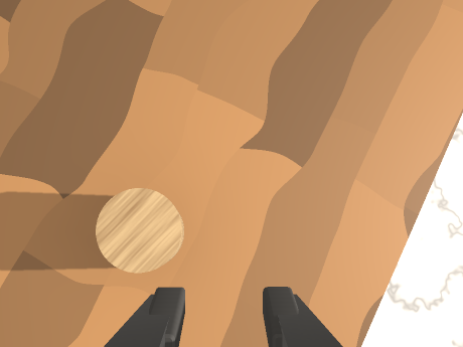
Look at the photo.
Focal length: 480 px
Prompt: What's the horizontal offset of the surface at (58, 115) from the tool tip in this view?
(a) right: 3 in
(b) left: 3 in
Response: (b) left: 3 in

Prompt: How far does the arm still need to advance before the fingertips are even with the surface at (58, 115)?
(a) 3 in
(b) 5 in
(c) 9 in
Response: (b) 5 in

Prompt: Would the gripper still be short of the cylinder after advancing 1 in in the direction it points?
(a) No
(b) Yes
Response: (b) Yes

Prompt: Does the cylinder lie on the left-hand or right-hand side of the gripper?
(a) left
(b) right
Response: (a) left

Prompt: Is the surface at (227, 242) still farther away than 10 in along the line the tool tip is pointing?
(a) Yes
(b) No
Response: (b) No

